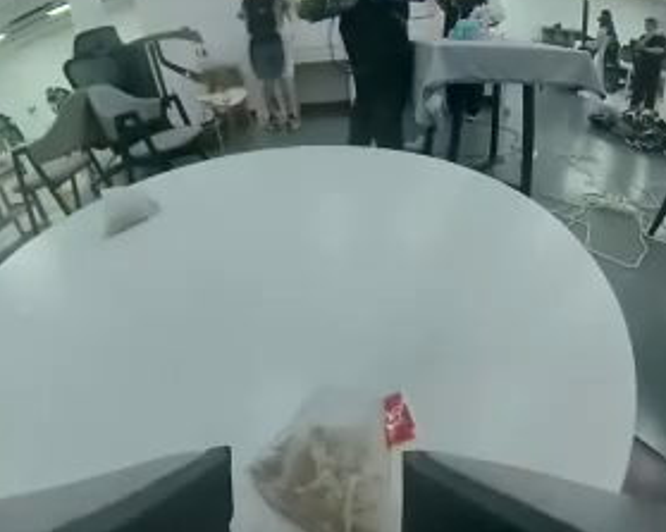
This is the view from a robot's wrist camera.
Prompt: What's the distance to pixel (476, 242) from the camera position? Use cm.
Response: 27

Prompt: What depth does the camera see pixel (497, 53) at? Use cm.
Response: 131

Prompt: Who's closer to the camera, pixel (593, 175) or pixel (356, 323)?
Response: pixel (356, 323)

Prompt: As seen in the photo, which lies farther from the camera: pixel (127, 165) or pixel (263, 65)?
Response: pixel (263, 65)

